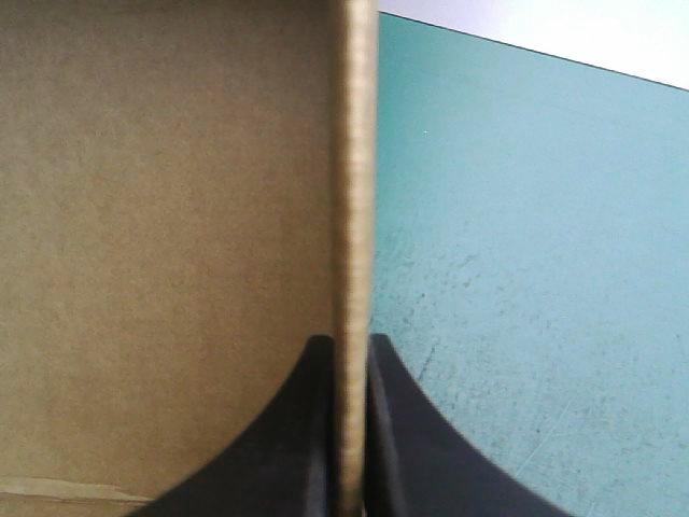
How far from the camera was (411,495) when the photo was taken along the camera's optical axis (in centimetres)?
6.3

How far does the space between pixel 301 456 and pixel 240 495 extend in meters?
0.012

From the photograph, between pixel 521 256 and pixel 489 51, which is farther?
pixel 489 51

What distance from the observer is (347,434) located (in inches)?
3.60

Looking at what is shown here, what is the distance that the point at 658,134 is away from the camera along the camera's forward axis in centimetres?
43.9

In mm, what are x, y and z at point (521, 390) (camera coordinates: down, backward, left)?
(104, -354, -118)

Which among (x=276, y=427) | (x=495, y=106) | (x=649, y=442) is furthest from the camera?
(x=495, y=106)

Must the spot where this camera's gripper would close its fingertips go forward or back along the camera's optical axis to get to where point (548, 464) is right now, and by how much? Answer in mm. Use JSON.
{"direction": "forward", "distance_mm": 211}

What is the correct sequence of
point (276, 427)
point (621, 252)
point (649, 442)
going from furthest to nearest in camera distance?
point (621, 252) > point (649, 442) > point (276, 427)

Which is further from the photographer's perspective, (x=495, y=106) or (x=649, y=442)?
(x=495, y=106)

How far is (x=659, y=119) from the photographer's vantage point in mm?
445

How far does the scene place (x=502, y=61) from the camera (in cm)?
48.2

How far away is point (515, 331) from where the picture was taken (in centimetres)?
37.1

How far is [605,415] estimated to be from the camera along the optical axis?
0.345 meters

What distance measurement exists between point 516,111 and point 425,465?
0.431m

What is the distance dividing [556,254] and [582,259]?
19 mm

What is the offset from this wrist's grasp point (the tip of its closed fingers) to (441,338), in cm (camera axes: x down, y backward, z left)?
(4.1, -24.9, -6.7)

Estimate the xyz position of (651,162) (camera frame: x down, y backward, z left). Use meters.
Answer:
(-0.057, -0.427, -0.246)

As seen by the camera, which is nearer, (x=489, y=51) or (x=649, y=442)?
(x=649, y=442)

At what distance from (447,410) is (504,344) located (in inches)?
2.40

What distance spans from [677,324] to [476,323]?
0.136 meters

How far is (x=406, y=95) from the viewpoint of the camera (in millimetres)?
471

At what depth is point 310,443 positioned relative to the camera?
7.6 centimetres

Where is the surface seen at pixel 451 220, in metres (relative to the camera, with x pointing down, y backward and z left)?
(-0.010, -0.413, -0.084)

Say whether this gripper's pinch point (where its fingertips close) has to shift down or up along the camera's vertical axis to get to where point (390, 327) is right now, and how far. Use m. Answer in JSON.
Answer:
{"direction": "down", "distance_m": 0.035}

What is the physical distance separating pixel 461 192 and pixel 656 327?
16.5 centimetres

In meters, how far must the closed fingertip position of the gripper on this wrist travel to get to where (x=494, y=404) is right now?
0.261
